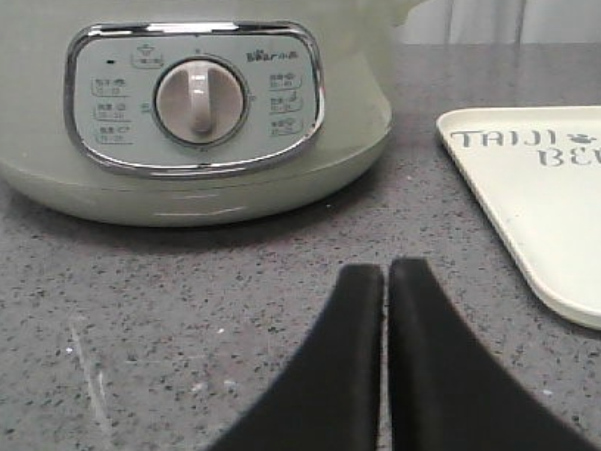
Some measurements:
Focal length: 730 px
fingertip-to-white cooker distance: 236 mm
